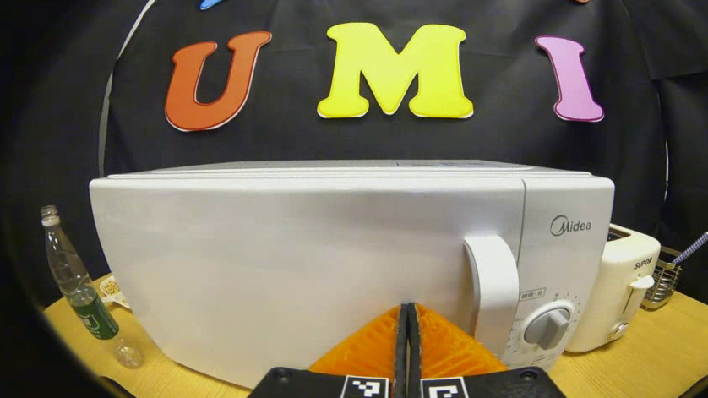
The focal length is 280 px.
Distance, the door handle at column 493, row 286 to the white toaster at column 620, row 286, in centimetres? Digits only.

19.9

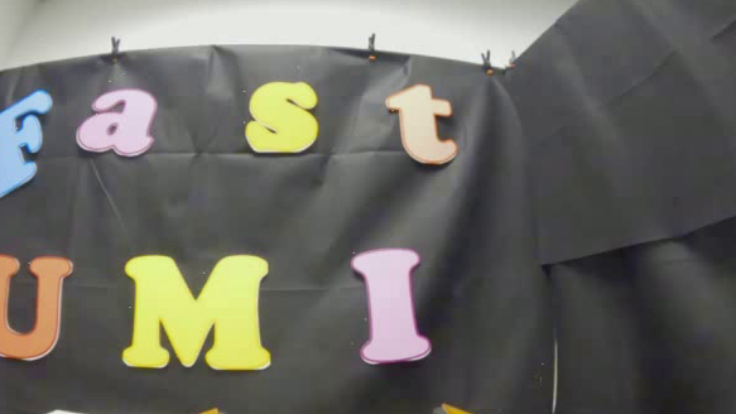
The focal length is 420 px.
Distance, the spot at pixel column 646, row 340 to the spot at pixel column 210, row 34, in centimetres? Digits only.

164.1

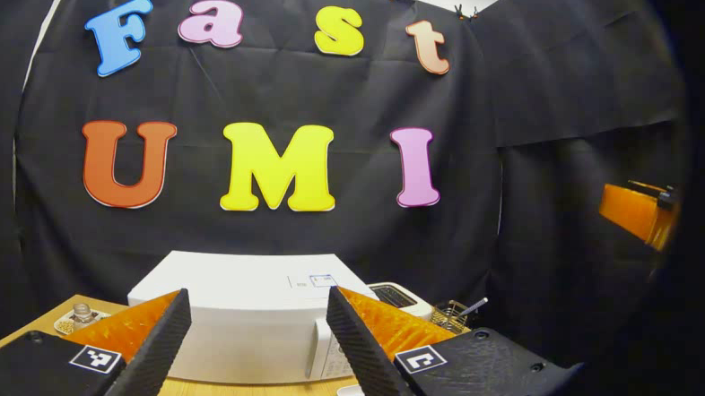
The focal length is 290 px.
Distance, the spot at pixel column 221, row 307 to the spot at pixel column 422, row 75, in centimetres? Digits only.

108.5

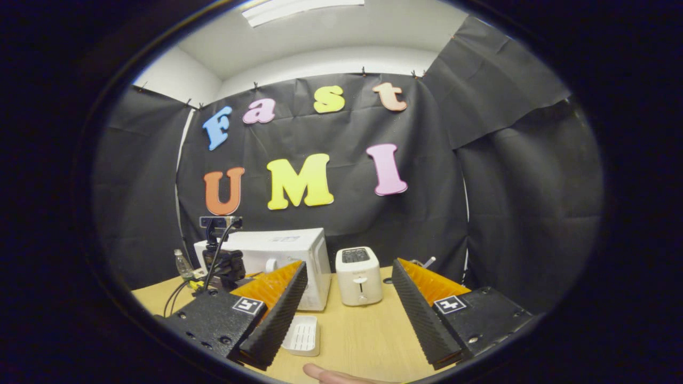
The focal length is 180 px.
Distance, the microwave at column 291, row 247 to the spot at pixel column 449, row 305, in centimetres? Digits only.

38.6

